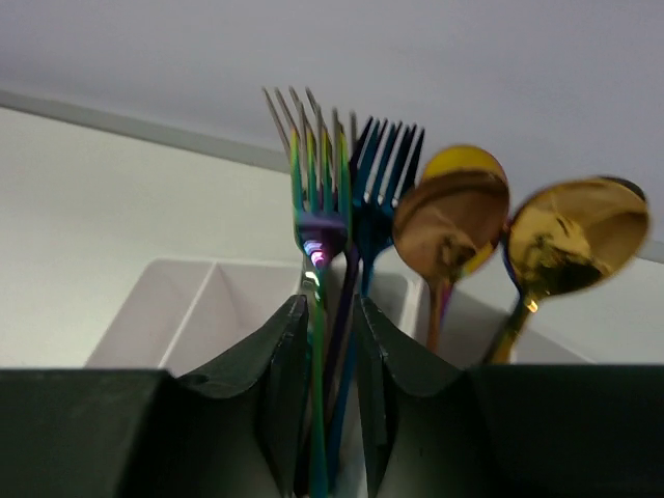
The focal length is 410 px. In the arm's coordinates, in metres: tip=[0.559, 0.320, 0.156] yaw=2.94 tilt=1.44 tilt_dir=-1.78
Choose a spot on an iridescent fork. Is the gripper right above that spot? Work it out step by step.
Iridescent fork: at (316, 187)
Where the gripper would land: (321, 400)
Error right in the image ≈ -0.005 m
Error up in the image ≈ 0.042 m
Image right, in the arm's axes = (cos(yaw), sin(yaw)) = (cos(2.94), sin(2.94)) = (-0.980, 0.200)
Image up, in the arm's axes = (-sin(yaw), cos(yaw)) = (-0.200, -0.980)
Move = error right * image right + error up * image up = -0.005 * (-0.980, 0.200) + 0.042 * (-0.200, -0.980) = (-0.004, -0.042) m
Goal = tip + move = (0.559, 0.320) + (-0.004, -0.042) = (0.555, 0.278) m
Length of the move = sqrt((-0.004)^2 + (-0.042)^2) = 0.042 m
Lined up (within 0.02 m)? 0.042 >= 0.02, so no
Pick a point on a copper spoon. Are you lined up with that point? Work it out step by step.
Copper spoon: at (451, 223)
Where the gripper would land: (321, 400)
Error right in the image ≈ 0.039 m
Error up in the image ≈ 0.015 m
Image right, in the arm's axes = (cos(yaw), sin(yaw)) = (cos(2.94), sin(2.94)) = (-0.980, 0.200)
Image up, in the arm's axes = (-sin(yaw), cos(yaw)) = (-0.200, -0.980)
Move = error right * image right + error up * image up = 0.039 * (-0.980, 0.200) + 0.015 * (-0.200, -0.980) = (-0.041, -0.007) m
Goal = tip + move = (0.559, 0.320) + (-0.041, -0.007) = (0.518, 0.313) m
Length of the move = sqrt((-0.041)^2 + (-0.007)^2) = 0.042 m
Lined up (within 0.02 m)? 0.042 >= 0.02, so no
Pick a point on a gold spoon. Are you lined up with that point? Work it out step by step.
Gold spoon: at (576, 239)
Where the gripper would land: (321, 400)
Error right in the image ≈ 0.082 m
Error up in the image ≈ 0.013 m
Image right, in the arm's axes = (cos(yaw), sin(yaw)) = (cos(2.94), sin(2.94)) = (-0.980, 0.200)
Image up, in the arm's axes = (-sin(yaw), cos(yaw)) = (-0.200, -0.980)
Move = error right * image right + error up * image up = 0.082 * (-0.980, 0.200) + 0.013 * (-0.200, -0.980) = (-0.083, 0.004) m
Goal = tip + move = (0.559, 0.320) + (-0.083, 0.004) = (0.476, 0.324) m
Length of the move = sqrt((-0.083)^2 + 0.004^2) = 0.083 m
Lined up (within 0.02 m)? 0.083 >= 0.02, so no
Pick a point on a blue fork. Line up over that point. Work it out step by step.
Blue fork: at (379, 176)
Where the gripper would land: (321, 400)
Error right in the image ≈ 0.018 m
Error up in the image ≈ 0.041 m
Image right, in the arm's axes = (cos(yaw), sin(yaw)) = (cos(2.94), sin(2.94)) = (-0.980, 0.200)
Image up, in the arm's axes = (-sin(yaw), cos(yaw)) = (-0.200, -0.980)
Move = error right * image right + error up * image up = 0.018 * (-0.980, 0.200) + 0.041 * (-0.200, -0.980) = (-0.026, -0.037) m
Goal = tip + move = (0.559, 0.320) + (-0.026, -0.037) = (0.533, 0.283) m
Length of the move = sqrt((-0.026)^2 + (-0.037)^2) = 0.045 m
Lined up already (within 0.02 m)? 0.045 >= 0.02, so no
